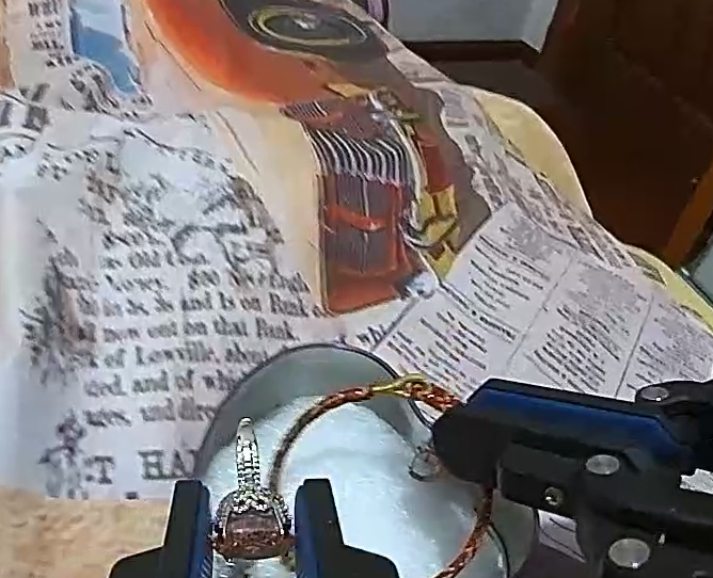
Give me the depth of the surface at column 297, row 466.
0.185 m

Say whether the surface at column 654, row 205 is located less than 3.8 m from the camera that shot this. Yes or no?
yes

I'm trying to figure out if the surface at column 221, row 100 or the surface at column 604, row 138 is closer to the camera. Which?
the surface at column 221, row 100

